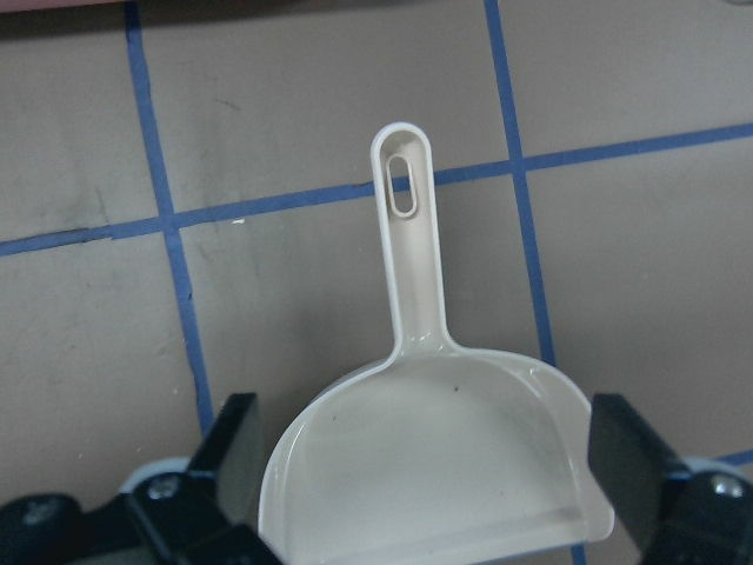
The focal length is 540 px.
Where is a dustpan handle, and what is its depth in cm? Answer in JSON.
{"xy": [408, 226], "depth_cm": 36.5}
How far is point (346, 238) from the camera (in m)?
0.363
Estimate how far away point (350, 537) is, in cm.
34.6
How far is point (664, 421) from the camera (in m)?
0.380
